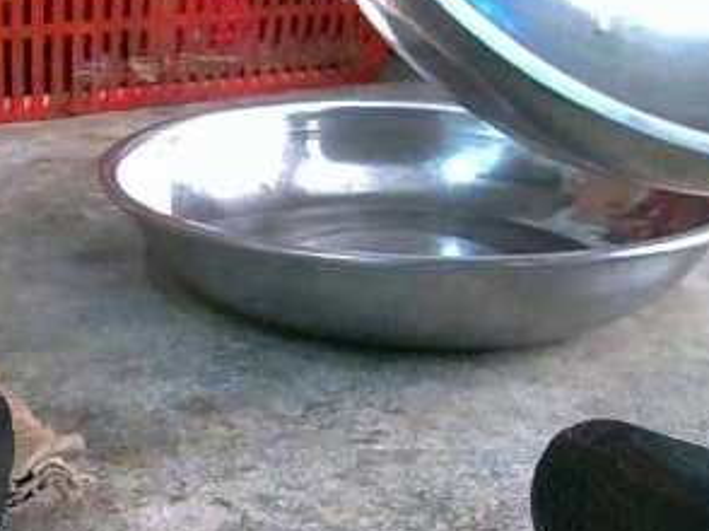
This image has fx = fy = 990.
Locate a shallow steel dish and estimate the distance from the camera (millimetres). Answer "n/a" if you can't see it.
Answer: [401, 232], 295 mm
Tell me how far into the scene point [659, 278] sits, measured from the camera. Answer in millimetres. Answer in a sentence.
Answer: It's 217 mm away.
Say the depth of point [700, 295]. Answer in millimetres. Answer in a sentence.
Answer: It's about 268 mm away.
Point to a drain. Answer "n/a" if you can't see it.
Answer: n/a
